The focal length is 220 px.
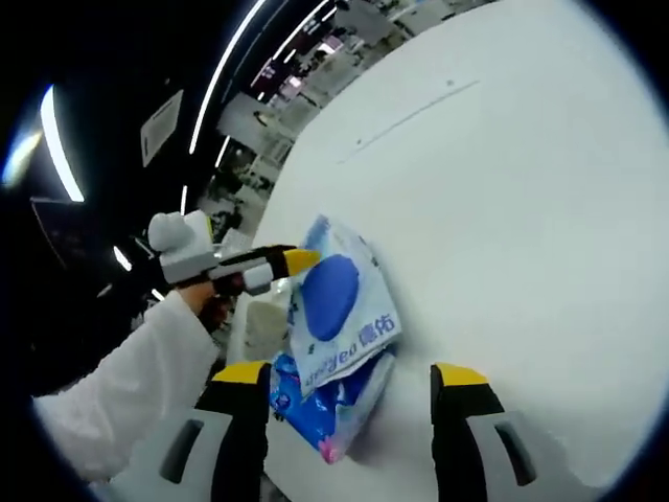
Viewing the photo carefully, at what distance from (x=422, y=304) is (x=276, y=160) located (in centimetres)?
401.2

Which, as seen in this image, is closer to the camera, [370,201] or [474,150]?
[474,150]

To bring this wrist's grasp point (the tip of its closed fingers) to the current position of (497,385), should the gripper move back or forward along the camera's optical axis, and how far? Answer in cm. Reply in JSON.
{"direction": "back", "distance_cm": 3.3}

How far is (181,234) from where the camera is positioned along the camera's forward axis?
176 mm

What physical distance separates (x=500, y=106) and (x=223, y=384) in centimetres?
32.4

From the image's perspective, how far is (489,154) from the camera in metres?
0.153

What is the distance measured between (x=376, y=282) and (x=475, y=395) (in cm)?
12.4

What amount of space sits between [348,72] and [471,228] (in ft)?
8.604

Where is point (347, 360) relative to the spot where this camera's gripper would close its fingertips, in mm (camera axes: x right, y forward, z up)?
(-10, 19, -16)

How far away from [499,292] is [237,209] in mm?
5233

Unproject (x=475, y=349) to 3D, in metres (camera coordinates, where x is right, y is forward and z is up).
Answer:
(0.084, 0.117, -0.058)

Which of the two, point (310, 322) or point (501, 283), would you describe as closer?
point (501, 283)

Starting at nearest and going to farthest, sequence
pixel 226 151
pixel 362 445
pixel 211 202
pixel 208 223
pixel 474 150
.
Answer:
1. pixel 362 445
2. pixel 474 150
3. pixel 208 223
4. pixel 226 151
5. pixel 211 202

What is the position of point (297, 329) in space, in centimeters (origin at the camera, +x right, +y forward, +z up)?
(-5.3, 23.2, -7.7)

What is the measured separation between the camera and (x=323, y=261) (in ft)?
0.875

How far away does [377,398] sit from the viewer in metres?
0.156

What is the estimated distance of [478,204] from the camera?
152 millimetres

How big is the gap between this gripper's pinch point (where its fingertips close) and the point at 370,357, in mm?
18

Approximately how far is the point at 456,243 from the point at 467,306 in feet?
0.171

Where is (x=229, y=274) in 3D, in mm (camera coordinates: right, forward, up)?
(-123, 213, -15)

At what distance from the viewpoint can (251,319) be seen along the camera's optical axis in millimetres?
274

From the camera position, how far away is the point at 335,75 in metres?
1.837

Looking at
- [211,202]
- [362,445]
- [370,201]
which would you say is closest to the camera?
[362,445]

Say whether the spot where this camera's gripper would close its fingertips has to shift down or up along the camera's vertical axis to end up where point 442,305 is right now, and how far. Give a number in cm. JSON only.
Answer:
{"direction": "up", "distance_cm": 2.2}

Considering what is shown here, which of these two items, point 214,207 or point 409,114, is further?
point 214,207

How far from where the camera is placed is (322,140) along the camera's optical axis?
577 millimetres

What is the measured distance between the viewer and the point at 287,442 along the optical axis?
21.4 cm
